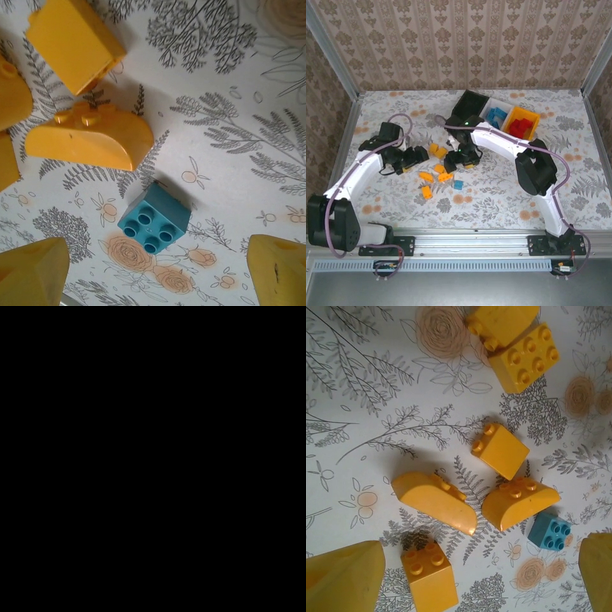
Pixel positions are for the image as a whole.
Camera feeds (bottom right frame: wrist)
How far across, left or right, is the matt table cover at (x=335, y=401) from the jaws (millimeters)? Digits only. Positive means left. 89
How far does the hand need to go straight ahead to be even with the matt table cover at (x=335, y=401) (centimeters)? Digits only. 8.2
